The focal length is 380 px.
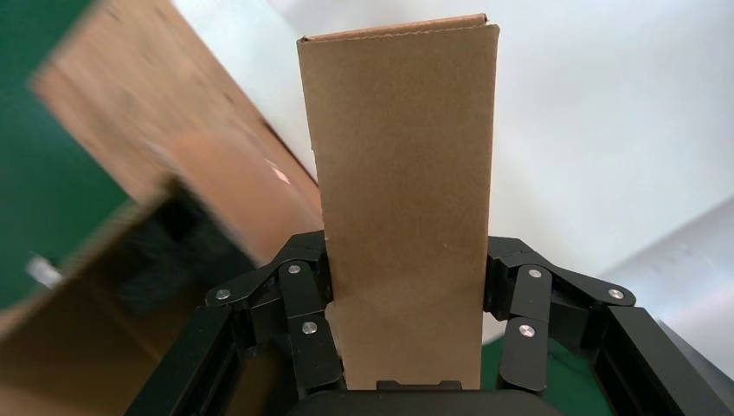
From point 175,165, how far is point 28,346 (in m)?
0.271

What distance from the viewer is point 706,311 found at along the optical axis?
843 mm

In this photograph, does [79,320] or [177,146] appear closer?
[177,146]

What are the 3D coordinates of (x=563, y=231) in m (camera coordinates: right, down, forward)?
(0.246, 0.024, 0.474)

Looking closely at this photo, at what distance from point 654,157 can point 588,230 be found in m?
0.111

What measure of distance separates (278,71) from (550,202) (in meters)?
0.357

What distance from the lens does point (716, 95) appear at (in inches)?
16.27

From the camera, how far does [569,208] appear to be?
0.463 m

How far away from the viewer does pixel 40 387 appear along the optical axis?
13.68 inches

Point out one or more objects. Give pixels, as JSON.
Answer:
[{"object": "small box", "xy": [402, 173]}]

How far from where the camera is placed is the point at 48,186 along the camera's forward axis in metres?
0.515

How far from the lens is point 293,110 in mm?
431

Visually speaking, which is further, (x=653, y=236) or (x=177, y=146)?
(x=653, y=236)

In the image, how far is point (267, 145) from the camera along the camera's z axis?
40.8cm

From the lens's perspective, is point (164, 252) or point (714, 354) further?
point (714, 354)

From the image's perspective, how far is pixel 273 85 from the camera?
42.1 centimetres

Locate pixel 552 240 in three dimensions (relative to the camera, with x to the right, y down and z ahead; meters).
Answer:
(0.236, 0.036, 0.479)

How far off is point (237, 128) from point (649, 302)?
3.196 feet
